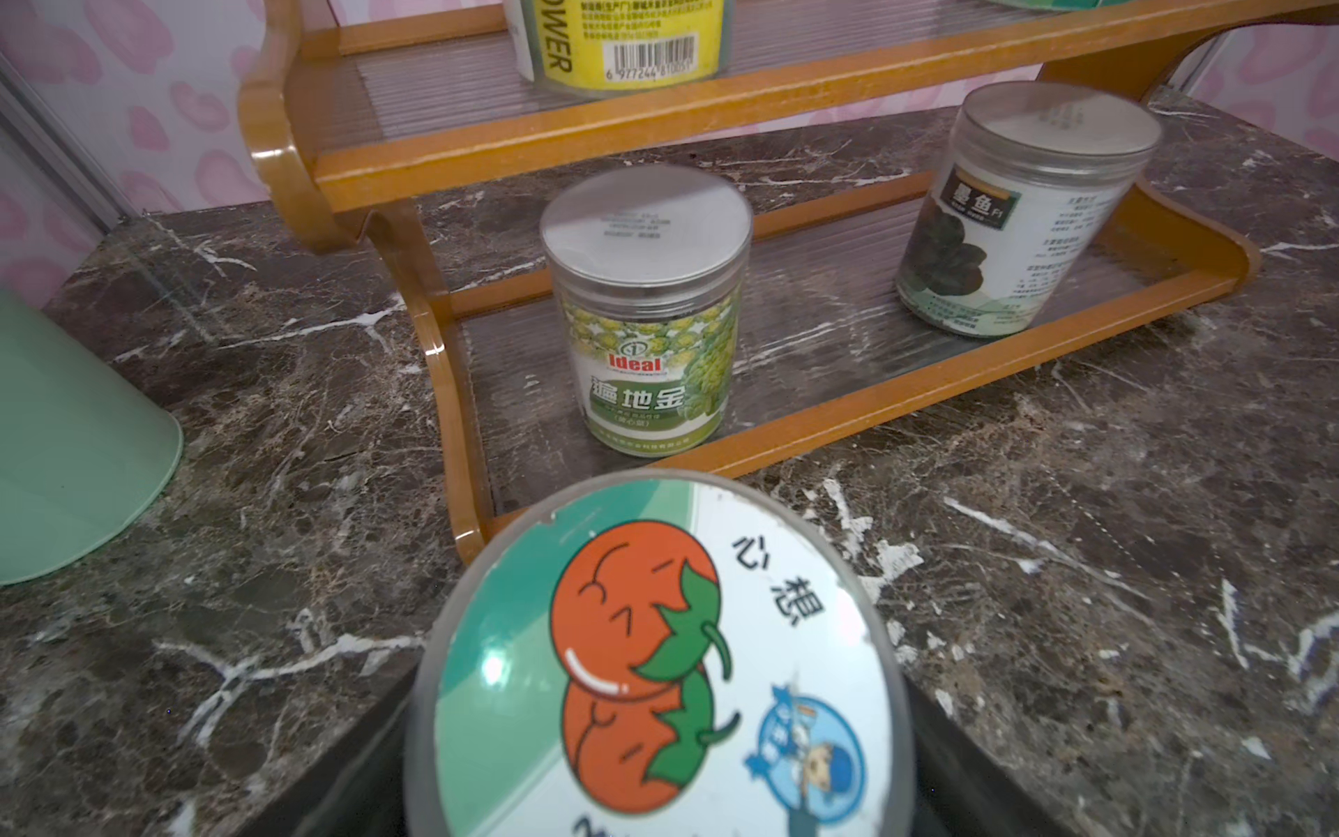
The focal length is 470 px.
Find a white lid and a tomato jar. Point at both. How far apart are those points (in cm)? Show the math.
White lid: pixel (1057, 117), depth ≈ 22.2 cm
Tomato jar: pixel (662, 678), depth ≈ 7.0 cm
Offset in the image plane ≈ 25.5 cm
Depth offset = 22.2 − 7.0 = 15.2 cm
Distance = √(offset in the image plane² + depth offset²) = √(25.5² + 15.2²) = 29.7 cm
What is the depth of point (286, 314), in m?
0.34
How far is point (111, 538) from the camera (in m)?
0.24
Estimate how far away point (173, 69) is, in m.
0.40
